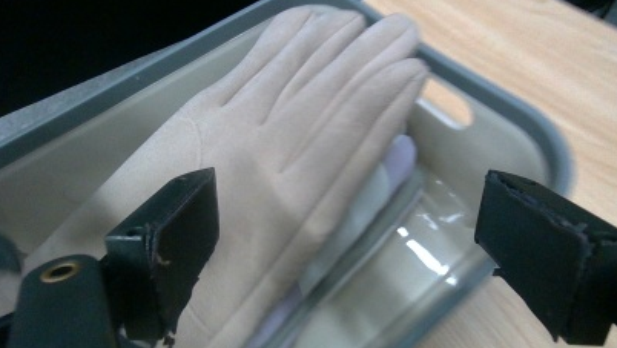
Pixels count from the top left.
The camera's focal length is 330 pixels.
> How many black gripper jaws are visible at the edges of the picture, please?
Two
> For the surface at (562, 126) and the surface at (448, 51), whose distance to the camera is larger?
the surface at (448, 51)
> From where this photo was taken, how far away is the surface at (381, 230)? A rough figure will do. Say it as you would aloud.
twenty-one centimetres
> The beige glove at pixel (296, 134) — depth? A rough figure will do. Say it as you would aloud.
thirteen centimetres
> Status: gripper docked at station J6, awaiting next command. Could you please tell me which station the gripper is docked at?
The gripper is docked at station J6.
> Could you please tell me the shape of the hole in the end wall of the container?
A rounded oval
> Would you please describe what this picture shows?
A beige glove rests in a grey-rimmed plastic bin on a wooden surface, with a gripper's black jaws on either side.
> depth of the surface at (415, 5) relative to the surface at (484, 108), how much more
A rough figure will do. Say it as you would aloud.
seventeen centimetres
